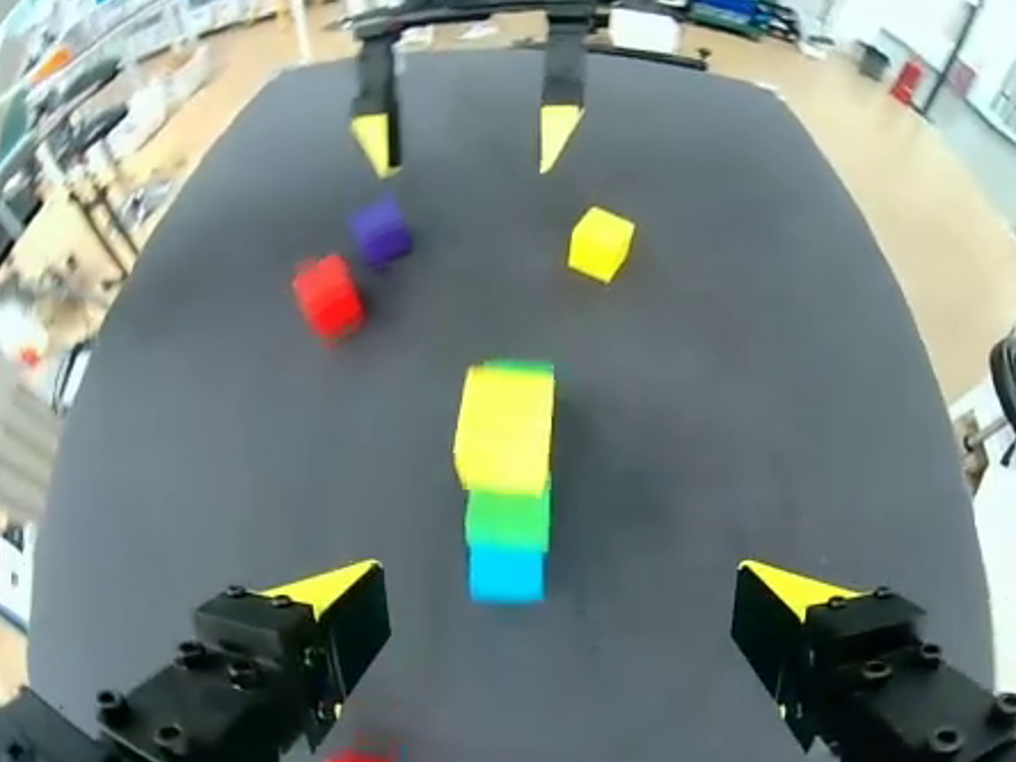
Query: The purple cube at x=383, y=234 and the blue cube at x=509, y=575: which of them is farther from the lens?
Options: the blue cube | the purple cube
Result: the purple cube
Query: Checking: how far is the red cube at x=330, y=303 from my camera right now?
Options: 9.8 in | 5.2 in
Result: 9.8 in
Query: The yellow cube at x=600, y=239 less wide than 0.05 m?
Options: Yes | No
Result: Yes
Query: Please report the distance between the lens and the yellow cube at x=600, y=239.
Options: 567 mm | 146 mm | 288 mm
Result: 288 mm
